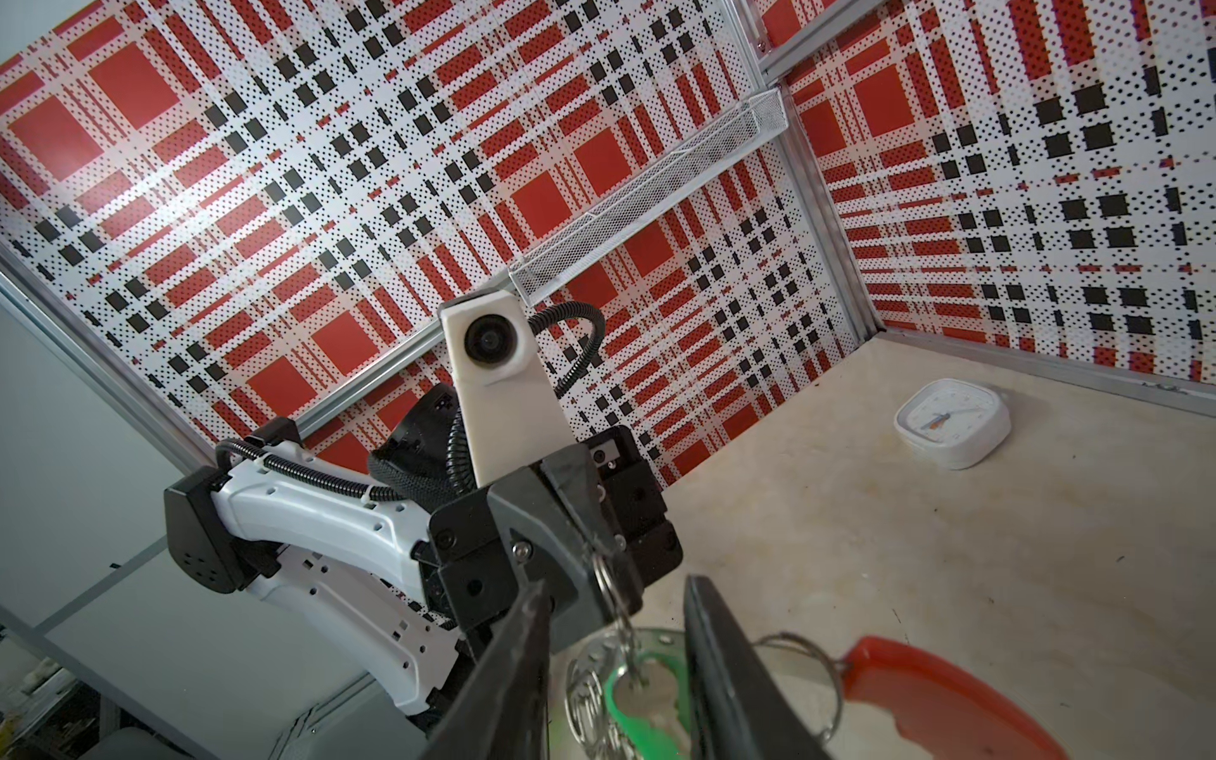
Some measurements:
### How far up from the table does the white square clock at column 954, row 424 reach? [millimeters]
roughly 42 millimeters

